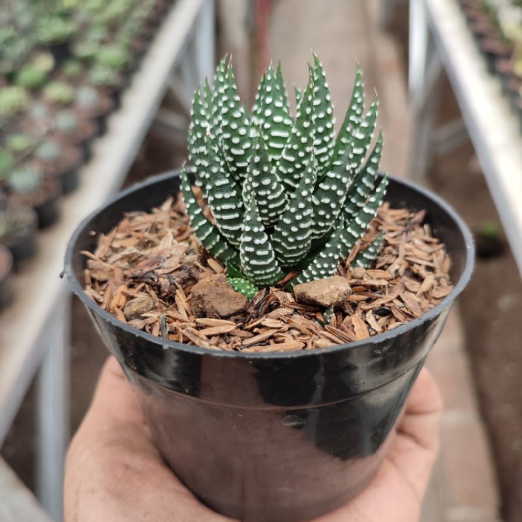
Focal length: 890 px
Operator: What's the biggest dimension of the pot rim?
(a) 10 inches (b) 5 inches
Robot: (b) 5 inches
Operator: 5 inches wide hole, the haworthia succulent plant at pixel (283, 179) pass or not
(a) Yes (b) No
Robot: (a) Yes
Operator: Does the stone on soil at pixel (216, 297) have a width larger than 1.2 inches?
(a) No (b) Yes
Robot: (a) No
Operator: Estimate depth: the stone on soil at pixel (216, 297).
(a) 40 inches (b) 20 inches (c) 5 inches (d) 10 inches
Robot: (d) 10 inches
